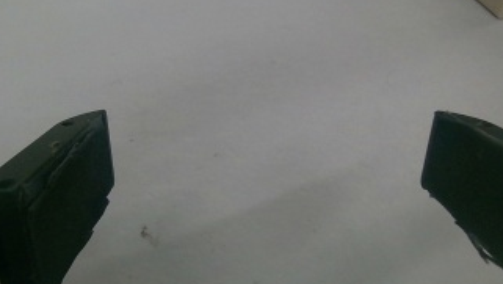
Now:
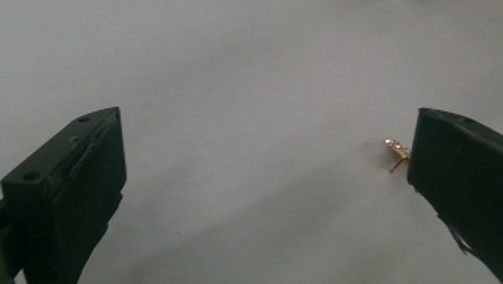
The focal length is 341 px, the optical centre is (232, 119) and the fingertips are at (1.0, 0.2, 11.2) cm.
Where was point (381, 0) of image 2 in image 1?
[489, 24]
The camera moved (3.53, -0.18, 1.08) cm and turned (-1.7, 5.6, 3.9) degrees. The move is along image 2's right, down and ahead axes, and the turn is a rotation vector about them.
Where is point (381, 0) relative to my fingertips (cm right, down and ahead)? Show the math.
Same point in image 1: (489, 24)
Lens distortion: small
With the camera's turn undone = (489, 24) rotated by (1.7, -5.6, -3.9) degrees = (435, 4)
Parallax in x = 435 - 381 = 54 px
Pixels from centre = 435 - 232 = 203 px
Depth = (focal length * move right - pixels from centre * move ahead) / parallax = (341 * 3.53 - 203 * 1.08) / 54 = (1203.73 - 219.24) / 54 = 984.49 / 54 = 18.2 cm
Right of the camera = (x - centre x) * depth / focal length = (381 - 232) * 18.2 / 341 = 8.0 cm
Down from the camera = (y - centre y) * depth / focal length = (0 - 119) * 18.2 / 341 = -6.4 cm
From the fingertips = (right, down, depth) - fingertips = (8.0, -6.4, 18.2) - (1.0, 0.2, 11.2) = (7.0, -6.6, 7.0) cm
Between the fingers? no
